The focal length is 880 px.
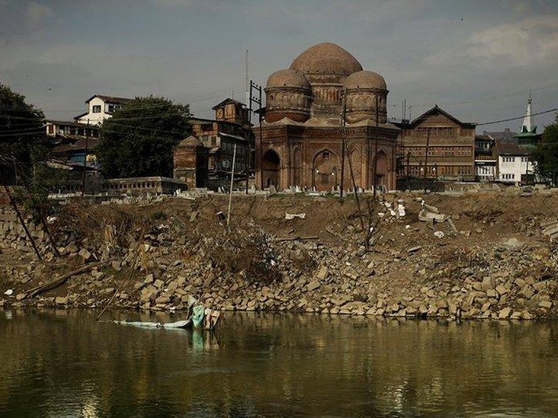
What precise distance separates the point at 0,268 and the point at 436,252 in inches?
834

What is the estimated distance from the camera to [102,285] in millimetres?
41399

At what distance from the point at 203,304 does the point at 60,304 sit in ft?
23.0

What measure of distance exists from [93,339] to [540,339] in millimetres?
16116

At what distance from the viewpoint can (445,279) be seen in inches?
1533

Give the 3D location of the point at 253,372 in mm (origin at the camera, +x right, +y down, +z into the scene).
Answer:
(-768, 4929, 26609)

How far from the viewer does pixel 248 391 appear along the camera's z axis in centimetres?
2416

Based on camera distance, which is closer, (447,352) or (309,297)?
(447,352)

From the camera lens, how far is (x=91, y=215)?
47866 mm

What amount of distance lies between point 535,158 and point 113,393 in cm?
5295

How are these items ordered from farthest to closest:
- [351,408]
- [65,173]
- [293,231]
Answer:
[65,173] > [293,231] > [351,408]

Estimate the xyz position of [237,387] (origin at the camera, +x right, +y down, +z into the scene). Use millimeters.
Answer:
(-1159, 4977, 24687)

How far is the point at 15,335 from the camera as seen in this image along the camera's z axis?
32867 mm

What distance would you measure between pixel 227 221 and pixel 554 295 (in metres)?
18.4

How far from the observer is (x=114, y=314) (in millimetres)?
38275

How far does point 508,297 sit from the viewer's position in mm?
37258

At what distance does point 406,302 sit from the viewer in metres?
37.7

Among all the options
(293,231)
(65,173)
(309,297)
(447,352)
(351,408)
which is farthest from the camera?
(65,173)

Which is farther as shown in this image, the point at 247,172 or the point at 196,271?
the point at 247,172

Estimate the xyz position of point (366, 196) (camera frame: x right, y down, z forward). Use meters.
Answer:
(4.87, -0.72, 49.35)

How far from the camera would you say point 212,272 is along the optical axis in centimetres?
4068

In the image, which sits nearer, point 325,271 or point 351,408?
point 351,408

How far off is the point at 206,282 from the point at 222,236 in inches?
173
